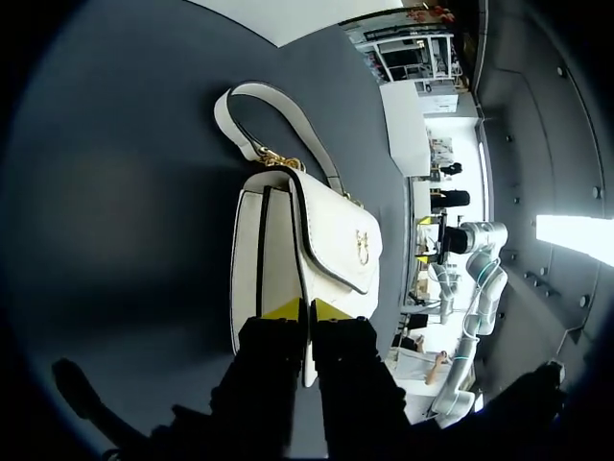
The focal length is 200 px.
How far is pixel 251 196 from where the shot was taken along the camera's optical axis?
5.57 inches

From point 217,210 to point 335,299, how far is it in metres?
0.104

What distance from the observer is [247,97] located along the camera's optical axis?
14.5 centimetres

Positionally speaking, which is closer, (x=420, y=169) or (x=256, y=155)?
(x=256, y=155)

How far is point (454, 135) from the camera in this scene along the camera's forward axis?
358.2 centimetres

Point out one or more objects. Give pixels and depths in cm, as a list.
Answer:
- strap (295, 117): 18.9 cm

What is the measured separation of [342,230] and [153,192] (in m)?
0.128

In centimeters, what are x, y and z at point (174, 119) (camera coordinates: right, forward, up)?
(-8.6, 9.7, 7.1)

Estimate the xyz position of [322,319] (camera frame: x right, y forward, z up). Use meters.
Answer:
(0.008, 0.091, -0.043)

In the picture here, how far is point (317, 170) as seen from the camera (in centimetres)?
24.1

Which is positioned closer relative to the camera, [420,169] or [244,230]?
[244,230]

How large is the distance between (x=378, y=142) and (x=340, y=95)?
258 mm

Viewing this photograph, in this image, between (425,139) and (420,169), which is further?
(420,169)

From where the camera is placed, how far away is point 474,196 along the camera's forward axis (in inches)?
136.04

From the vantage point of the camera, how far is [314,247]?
0.114 metres

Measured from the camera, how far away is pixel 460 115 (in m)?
3.097

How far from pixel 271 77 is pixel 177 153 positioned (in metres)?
0.135

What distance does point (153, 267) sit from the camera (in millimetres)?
93
